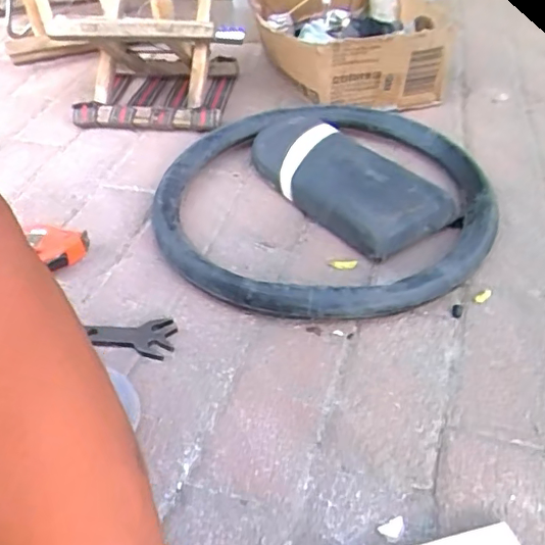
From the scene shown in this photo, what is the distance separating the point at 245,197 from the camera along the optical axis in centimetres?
78.0

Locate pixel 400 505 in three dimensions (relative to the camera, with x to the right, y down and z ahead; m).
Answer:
(0.104, 0.189, 0.460)

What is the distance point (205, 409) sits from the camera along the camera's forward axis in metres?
0.532

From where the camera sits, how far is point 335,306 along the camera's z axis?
0.591m

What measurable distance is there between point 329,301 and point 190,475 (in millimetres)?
219

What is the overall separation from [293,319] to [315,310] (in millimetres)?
28

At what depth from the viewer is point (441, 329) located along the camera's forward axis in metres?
0.595

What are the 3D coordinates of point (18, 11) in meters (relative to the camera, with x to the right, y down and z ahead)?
(-0.559, -0.575, 1.252)

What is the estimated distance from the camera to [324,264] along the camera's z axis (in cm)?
67.5

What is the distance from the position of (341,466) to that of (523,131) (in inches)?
24.73

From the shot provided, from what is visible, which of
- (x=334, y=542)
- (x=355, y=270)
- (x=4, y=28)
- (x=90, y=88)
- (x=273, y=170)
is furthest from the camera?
(x=4, y=28)

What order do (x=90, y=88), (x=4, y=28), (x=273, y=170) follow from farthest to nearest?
(x=4, y=28) → (x=90, y=88) → (x=273, y=170)

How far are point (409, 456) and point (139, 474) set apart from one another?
322 mm

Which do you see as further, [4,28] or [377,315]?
[4,28]

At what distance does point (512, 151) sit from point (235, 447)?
0.619 m

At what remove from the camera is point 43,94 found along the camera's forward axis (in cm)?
109.5

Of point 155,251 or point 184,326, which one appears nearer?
point 184,326

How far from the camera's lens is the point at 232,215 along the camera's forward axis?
29.88 inches

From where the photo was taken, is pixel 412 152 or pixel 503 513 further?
pixel 412 152

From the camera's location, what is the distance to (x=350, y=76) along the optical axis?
88.8 centimetres

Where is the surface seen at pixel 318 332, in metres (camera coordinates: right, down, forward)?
(0.049, 0.063, 0.599)

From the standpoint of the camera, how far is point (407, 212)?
0.662m

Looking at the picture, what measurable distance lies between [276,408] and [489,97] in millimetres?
750
